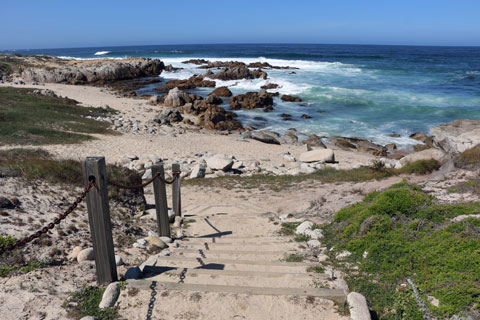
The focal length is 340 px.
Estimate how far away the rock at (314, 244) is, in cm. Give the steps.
Endpoints: (306, 243), (321, 243)
Real size: about 26.9 cm
Size in pixels = 321 - 306 = 15 px
Distance = focal length * real size / size in pixels = 340 * 26.9 / 15 = 609.7 cm
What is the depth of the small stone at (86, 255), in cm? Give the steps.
Endpoints: (76, 257), (94, 254)
Real size: about 26.6 cm
Size in pixels = sqrt((94 - 76)^2 + (257 - 254)^2) = 18 px
Distance = focal length * real size / size in pixels = 340 * 26.6 / 18 = 502.4 cm
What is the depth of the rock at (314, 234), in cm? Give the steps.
Endpoints: (305, 234), (322, 232)
Real size: about 35.2 cm
Size in pixels = sqrt((322 - 305)^2 + (234 - 232)^2) = 17 px
Distance = focal length * real size / size in pixels = 340 * 35.2 / 17 = 704.0 cm
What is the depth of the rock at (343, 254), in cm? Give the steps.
Endpoints: (335, 258), (350, 252)
Real size: about 28.4 cm
Size in pixels = sqrt((350 - 335)^2 + (258 - 252)^2) = 16 px
Distance = focal length * real size / size in pixels = 340 * 28.4 / 16 = 603.5 cm
